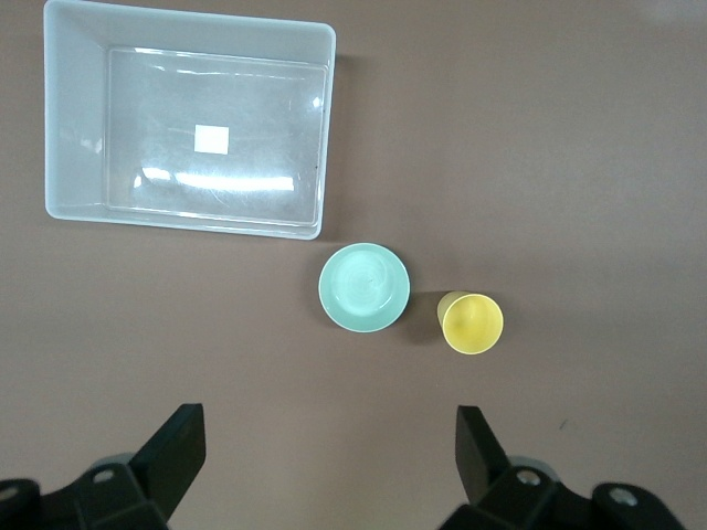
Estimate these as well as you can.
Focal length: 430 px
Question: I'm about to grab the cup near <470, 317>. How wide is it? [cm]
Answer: 8.0 centimetres or so.

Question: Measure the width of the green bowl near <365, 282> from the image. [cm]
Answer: Probably around 12.4 centimetres.

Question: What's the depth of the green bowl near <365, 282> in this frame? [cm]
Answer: Roughly 60.7 centimetres from the viewpoint.

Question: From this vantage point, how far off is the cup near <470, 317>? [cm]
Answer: 55.7 centimetres from the camera.

